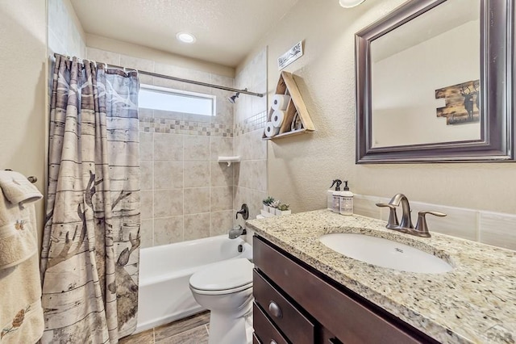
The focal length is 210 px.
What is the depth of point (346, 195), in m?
1.063
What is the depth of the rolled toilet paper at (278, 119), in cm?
150.6
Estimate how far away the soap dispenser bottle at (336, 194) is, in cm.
110.8
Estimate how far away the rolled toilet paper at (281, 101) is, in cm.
151.7
